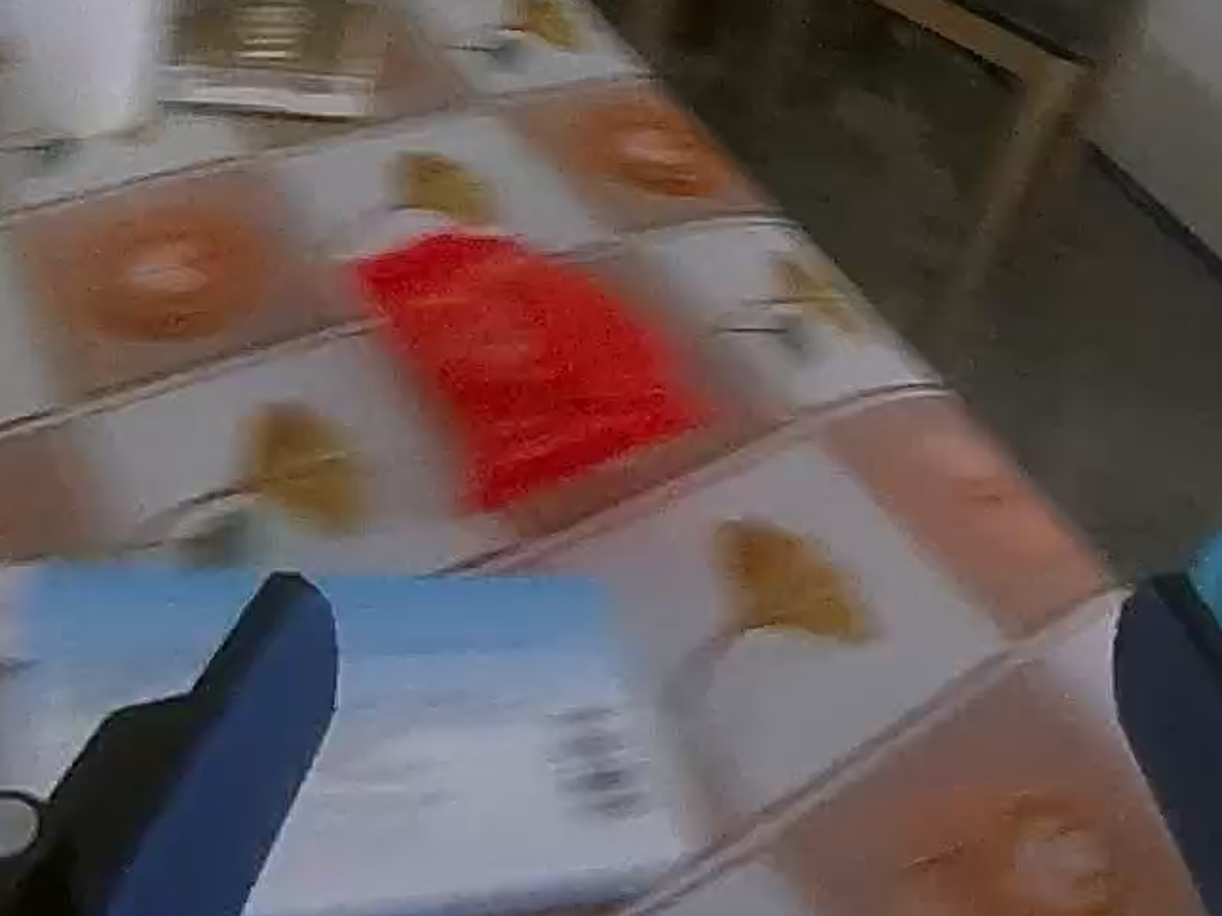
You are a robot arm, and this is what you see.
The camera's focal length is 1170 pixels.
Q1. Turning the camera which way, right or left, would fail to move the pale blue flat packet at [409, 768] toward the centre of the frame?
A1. Right.

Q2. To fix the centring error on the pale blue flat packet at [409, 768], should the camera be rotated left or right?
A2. Left.

